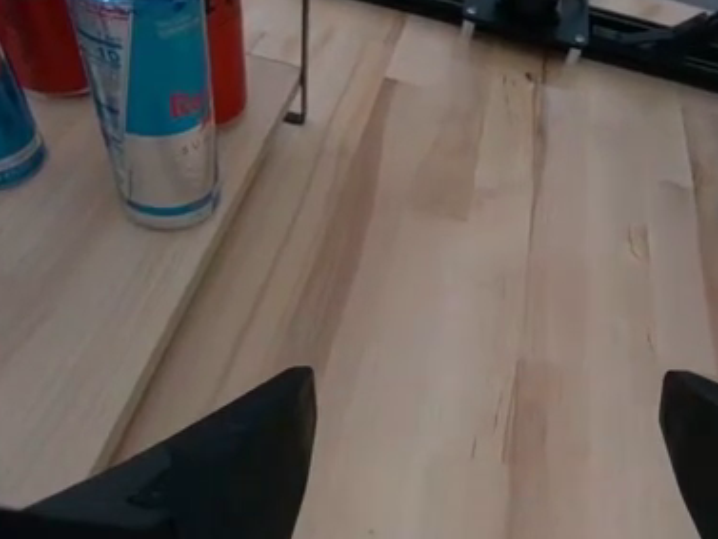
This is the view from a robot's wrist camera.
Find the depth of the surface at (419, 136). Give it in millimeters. Its depth is about 496 mm.
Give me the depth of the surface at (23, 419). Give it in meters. It's 0.278 m away.
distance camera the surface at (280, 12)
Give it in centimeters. About 59.5 cm from the camera.
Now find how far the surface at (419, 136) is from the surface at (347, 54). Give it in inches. Estimated: 4.8 in.
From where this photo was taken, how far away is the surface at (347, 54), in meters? I'd say 0.562 m.
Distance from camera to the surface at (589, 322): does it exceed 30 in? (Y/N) N
